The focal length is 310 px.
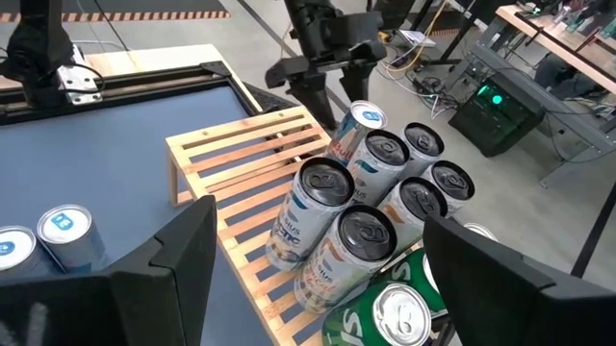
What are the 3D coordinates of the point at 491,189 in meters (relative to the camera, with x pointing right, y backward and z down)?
(1.291, -2.228, 0.111)

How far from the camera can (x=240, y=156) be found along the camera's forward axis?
46.6 centimetres

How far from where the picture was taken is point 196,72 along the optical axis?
75.9 cm

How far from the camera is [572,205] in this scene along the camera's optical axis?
2439 millimetres

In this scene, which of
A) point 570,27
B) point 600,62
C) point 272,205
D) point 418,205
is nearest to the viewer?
point 418,205

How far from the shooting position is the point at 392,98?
2.590 meters

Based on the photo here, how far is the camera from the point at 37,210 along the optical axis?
1.567ft

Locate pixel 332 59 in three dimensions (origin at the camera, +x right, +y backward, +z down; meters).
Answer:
(0.026, -0.409, -0.152)

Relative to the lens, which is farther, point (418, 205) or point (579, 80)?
point (579, 80)

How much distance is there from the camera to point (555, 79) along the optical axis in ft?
7.835

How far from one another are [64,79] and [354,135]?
0.602m

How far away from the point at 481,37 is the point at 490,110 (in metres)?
0.622

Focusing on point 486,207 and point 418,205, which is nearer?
point 418,205

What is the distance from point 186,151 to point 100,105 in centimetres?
32.3

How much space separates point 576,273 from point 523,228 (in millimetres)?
388

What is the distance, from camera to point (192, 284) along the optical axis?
75 millimetres

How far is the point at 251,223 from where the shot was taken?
402 millimetres

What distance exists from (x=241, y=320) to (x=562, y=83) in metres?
2.988

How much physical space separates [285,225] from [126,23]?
95.41 inches

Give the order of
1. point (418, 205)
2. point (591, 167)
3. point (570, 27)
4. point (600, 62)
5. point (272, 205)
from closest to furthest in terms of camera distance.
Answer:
point (418, 205) < point (272, 205) < point (600, 62) < point (570, 27) < point (591, 167)

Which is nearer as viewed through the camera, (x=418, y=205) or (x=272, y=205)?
(x=418, y=205)

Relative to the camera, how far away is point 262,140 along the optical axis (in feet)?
1.932

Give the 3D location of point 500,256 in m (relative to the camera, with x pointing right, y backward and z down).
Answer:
(0.044, -0.072, 0.019)
